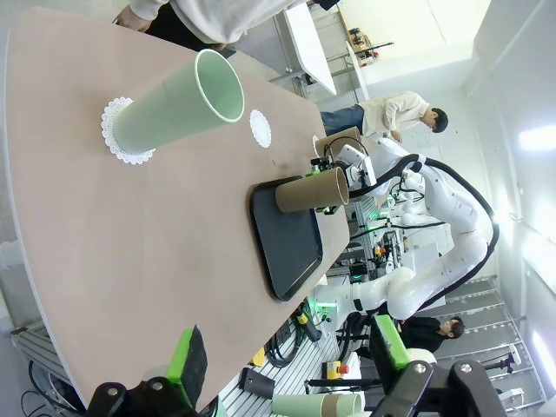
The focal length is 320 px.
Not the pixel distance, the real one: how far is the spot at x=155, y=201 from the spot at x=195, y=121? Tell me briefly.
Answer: I get 152mm.
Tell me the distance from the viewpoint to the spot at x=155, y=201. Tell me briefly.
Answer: Depth: 412mm.
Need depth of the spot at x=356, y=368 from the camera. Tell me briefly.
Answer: It's about 1347mm away.
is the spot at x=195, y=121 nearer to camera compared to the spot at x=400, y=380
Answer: no
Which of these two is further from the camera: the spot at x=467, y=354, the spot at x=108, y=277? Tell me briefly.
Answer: The spot at x=467, y=354 is further.
